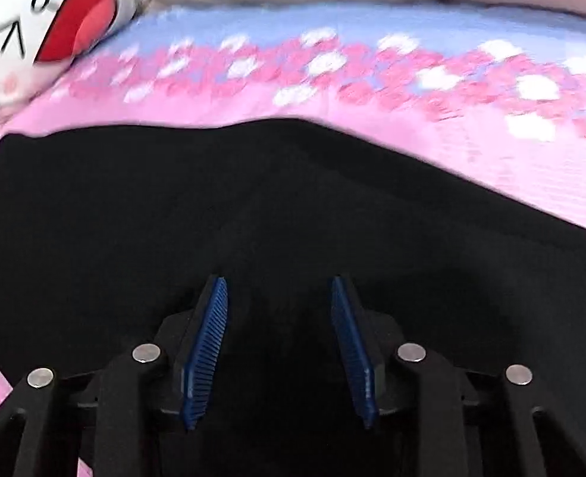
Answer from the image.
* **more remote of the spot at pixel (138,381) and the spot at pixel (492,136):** spot at pixel (492,136)
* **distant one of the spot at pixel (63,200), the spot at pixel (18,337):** spot at pixel (63,200)
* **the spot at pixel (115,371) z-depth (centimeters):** 7
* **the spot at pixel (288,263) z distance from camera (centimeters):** 18
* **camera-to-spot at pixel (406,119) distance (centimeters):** 24
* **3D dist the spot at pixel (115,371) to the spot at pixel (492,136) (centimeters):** 24
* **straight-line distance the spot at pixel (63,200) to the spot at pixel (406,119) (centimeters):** 27
